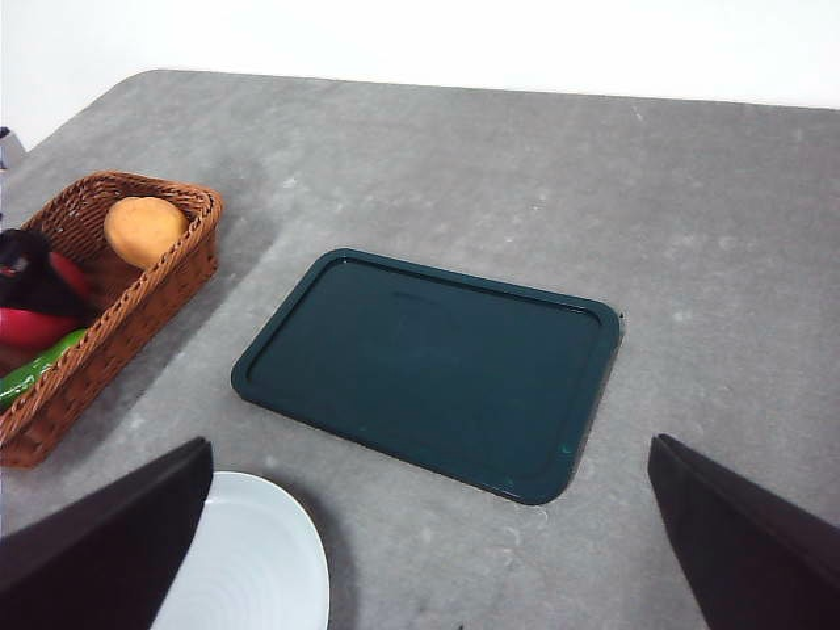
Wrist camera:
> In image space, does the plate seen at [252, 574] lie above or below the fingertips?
Below.
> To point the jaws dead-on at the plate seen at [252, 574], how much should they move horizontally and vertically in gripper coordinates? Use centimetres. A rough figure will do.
left 11; down 20
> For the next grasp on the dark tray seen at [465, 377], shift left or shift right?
right
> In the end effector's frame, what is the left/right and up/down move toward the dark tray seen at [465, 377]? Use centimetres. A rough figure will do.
right 2; down 12
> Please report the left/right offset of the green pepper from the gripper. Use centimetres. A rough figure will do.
left 31
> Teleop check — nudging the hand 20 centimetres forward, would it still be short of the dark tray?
Yes.
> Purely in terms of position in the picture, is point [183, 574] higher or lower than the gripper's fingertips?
Lower.
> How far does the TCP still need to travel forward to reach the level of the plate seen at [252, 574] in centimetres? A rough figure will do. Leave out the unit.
17
